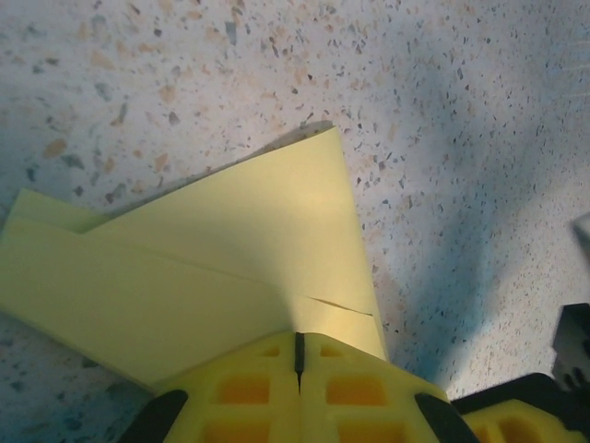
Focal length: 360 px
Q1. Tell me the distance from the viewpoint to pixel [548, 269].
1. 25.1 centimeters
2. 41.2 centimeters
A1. 1.

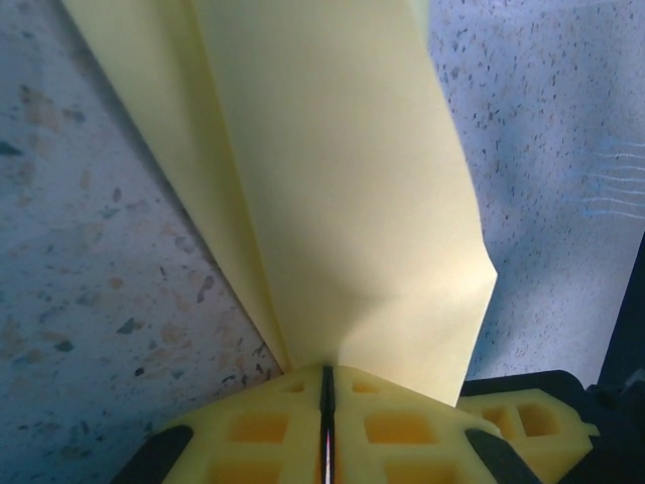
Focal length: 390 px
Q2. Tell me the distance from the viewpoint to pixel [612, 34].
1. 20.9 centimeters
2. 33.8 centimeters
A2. 1.

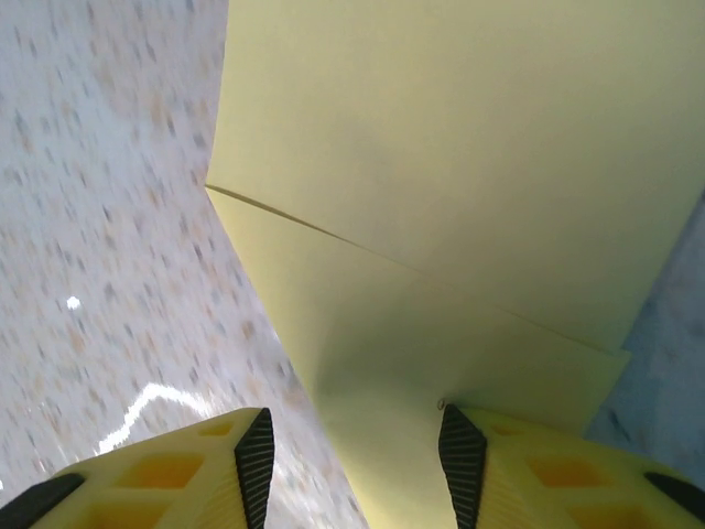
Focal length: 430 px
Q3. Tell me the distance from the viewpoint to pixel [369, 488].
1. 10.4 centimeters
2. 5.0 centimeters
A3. 1.

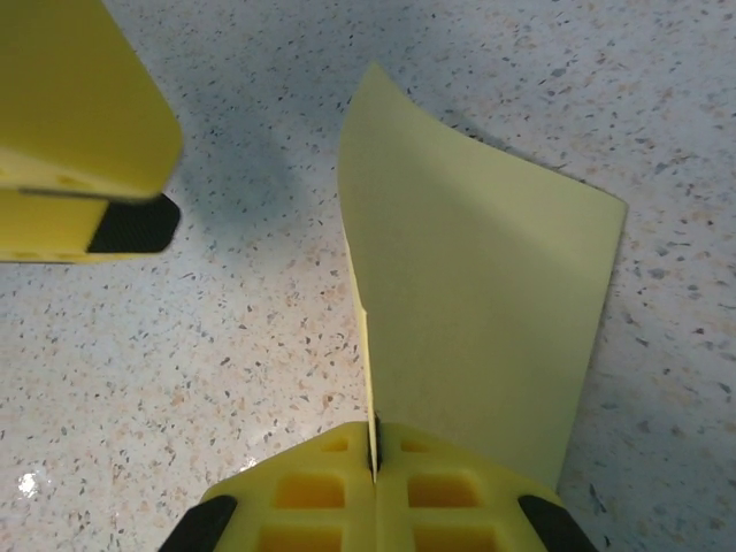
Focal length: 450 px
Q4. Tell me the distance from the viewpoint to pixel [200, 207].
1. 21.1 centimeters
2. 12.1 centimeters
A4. 1.

